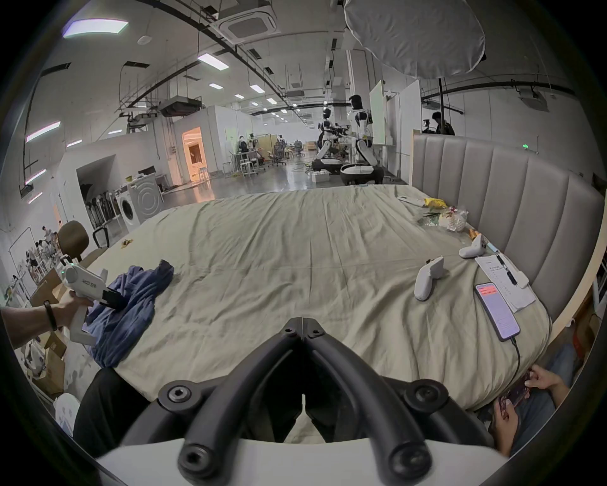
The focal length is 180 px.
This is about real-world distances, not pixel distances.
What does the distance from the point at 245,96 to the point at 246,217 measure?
8.135 m

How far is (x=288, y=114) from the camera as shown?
612.6 centimetres

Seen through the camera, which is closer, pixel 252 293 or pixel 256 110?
pixel 252 293

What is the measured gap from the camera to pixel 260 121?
632.9 cm

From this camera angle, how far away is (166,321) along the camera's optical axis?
12.00 inches

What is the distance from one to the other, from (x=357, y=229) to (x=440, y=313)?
37.4 centimetres

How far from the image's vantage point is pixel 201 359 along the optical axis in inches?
9.48

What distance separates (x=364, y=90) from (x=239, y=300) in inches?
254.74

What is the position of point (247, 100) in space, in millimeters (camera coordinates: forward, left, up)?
(5835, 2402, 6108)

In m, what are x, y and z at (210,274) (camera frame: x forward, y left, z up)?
(0.447, 0.255, -0.085)

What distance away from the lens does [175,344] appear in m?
0.259

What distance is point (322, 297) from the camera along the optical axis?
0.357 m

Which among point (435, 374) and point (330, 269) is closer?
point (435, 374)

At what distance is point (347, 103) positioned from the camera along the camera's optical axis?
557.8cm

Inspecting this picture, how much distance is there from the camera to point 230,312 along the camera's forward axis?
33.5cm

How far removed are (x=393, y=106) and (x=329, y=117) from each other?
4.797 ft

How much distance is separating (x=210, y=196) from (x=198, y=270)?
397.1cm

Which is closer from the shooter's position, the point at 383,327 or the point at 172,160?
the point at 383,327

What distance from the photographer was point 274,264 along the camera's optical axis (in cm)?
46.8

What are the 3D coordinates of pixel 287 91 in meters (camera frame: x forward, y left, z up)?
(5.787, 0.676, 6.363)

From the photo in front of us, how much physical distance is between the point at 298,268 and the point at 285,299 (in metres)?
0.101

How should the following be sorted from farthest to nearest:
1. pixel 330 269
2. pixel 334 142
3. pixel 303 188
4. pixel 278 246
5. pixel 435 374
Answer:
pixel 334 142
pixel 303 188
pixel 278 246
pixel 330 269
pixel 435 374

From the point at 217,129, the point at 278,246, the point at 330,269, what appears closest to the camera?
the point at 330,269
